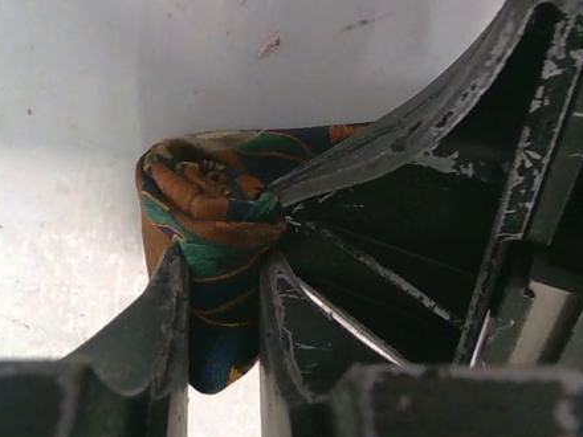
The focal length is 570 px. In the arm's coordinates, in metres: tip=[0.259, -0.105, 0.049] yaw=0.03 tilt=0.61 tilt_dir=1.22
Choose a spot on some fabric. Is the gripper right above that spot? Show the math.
Fabric: at (203, 171)
Where the gripper would land: (231, 259)
Error right in the image ≈ -0.003 m
Error up in the image ≈ 0.020 m
Image right, in the arm's axes = (cos(yaw), sin(yaw)) = (cos(0.03), sin(0.03)) = (1.000, 0.030)
Image up, in the arm's axes = (-sin(yaw), cos(yaw)) = (-0.030, 1.000)
Move = error right · image right + error up · image up = -0.003 · (1.000, 0.030) + 0.020 · (-0.030, 1.000) = (-0.004, 0.020) m
Target = tip + move = (0.259, -0.105) + (-0.004, 0.020) = (0.255, -0.085) m
Distance to move = √((-0.004)² + 0.020²) = 0.02040 m
Lined up (within 0.02 m)? 0.02040 ≥ 0.02, so no
